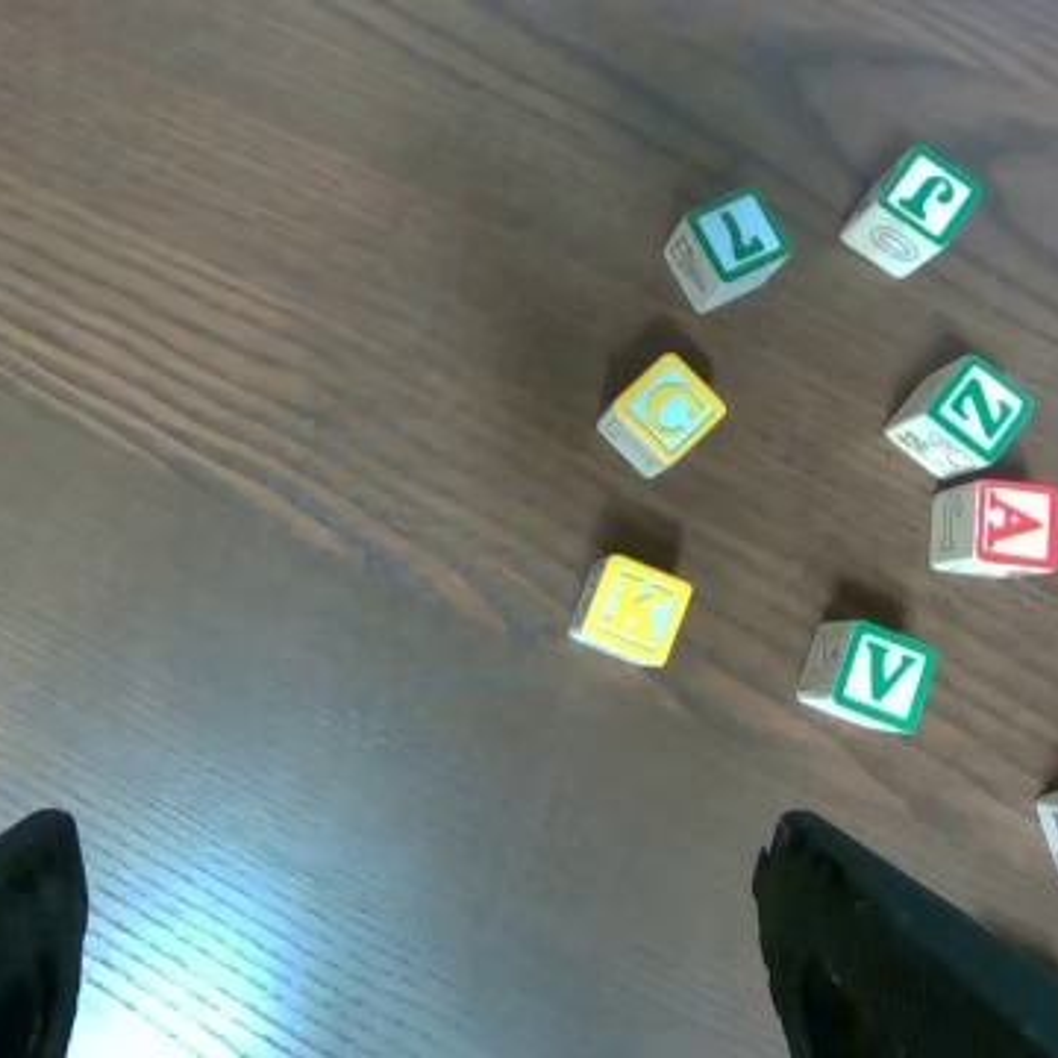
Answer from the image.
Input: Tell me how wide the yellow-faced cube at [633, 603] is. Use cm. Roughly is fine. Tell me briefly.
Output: Maybe 3 cm.
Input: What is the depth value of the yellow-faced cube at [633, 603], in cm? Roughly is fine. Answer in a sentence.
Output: I'd say 32 cm.
